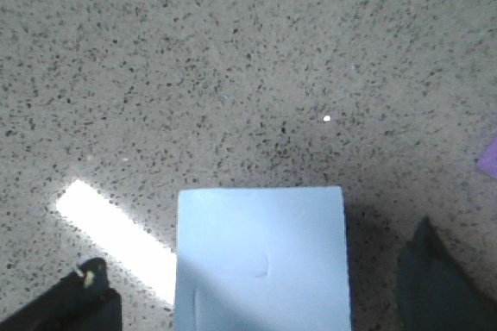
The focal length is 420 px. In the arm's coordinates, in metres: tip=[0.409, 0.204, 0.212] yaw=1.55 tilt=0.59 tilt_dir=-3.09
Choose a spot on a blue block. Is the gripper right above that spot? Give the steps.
Blue block: at (262, 291)
Going straight down, the gripper lands at: (261, 281)
Error right in the image ≈ 0.000 m
Error up in the image ≈ -0.003 m
Image right, in the arm's axes = (cos(yaw), sin(yaw)) = (cos(1.55), sin(1.55)) = (0.021, 1.000)
Image up, in the arm's axes = (-sin(yaw), cos(yaw)) = (-1.000, 0.021)
Move = error right · image right + error up · image up = 0.000 · (0.021, 1.000) + (-0.003) · (-1.000, 0.021) = (0.003, 0.000) m
Goal = tip + move = (0.409, 0.204) + (0.003, 0.000) = (0.412, 0.204) m
Length of the move = √(0.003² + 0.000²) = 0.003 m
Lined up (within 0.02 m)? 0.003 < 0.02, so yes
